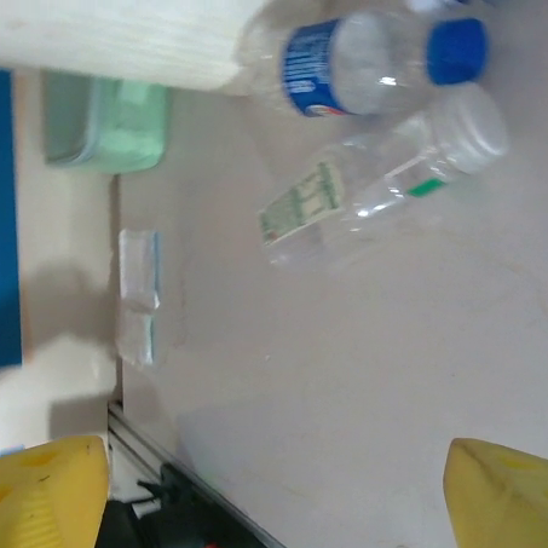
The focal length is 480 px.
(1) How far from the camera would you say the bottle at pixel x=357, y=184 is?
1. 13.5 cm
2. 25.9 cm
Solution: 2
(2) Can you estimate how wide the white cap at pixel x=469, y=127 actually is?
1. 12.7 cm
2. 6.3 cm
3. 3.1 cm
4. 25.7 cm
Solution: 3
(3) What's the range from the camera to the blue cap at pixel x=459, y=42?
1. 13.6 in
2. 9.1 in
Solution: 2
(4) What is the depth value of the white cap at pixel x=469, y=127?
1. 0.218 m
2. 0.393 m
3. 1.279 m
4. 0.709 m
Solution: 1
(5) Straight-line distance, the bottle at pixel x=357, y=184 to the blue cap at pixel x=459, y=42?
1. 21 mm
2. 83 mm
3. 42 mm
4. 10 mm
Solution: 2
